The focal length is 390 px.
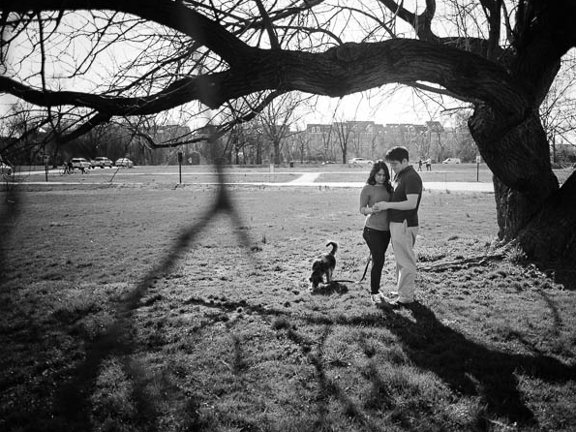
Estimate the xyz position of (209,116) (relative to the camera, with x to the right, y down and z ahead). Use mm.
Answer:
(-1020, -1312, 5343)

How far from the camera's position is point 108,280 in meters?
7.17

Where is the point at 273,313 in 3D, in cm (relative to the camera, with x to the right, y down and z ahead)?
(-18, 129, 529)

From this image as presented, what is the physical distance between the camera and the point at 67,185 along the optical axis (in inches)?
1084

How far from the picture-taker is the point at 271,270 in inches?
292

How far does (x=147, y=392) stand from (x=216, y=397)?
604 mm

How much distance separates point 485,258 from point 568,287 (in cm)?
159

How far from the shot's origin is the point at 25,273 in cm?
763

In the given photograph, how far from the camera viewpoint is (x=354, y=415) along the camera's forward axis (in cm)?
307

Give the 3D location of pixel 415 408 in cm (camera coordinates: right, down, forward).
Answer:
(103, 155, 308)

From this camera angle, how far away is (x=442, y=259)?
7577 millimetres

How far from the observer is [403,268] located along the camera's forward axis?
17.1ft

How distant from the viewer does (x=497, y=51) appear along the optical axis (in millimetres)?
7208

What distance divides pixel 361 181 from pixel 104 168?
43.9 meters

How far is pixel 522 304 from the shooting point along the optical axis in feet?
16.6

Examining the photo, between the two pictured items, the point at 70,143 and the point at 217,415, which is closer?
the point at 217,415

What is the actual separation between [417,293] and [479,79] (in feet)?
10.0

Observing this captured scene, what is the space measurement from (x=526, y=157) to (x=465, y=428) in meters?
4.64

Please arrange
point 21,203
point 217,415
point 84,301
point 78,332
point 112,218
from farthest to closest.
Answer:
1. point 21,203
2. point 112,218
3. point 84,301
4. point 78,332
5. point 217,415

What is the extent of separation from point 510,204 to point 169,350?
6292mm

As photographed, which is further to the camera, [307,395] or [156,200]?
[156,200]

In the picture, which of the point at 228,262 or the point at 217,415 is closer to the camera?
the point at 217,415

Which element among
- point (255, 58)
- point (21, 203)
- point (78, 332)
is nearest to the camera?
point (255, 58)
